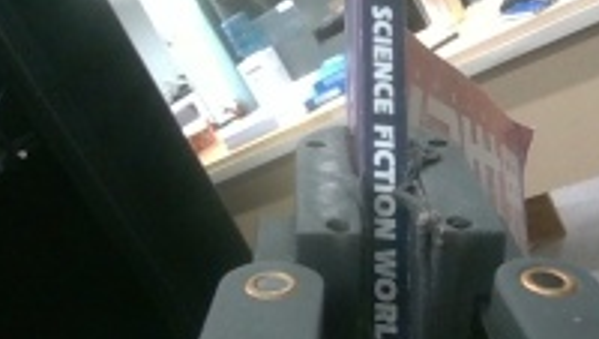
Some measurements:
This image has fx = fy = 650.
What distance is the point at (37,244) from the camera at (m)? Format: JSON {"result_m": 1.478}
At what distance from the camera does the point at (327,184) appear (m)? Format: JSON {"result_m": 0.091}
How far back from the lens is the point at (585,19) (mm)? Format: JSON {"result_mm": 1286}
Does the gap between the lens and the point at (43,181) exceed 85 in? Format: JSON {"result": false}
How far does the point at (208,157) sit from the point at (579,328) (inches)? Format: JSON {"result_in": 76.1}
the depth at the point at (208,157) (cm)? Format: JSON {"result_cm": 197.1}
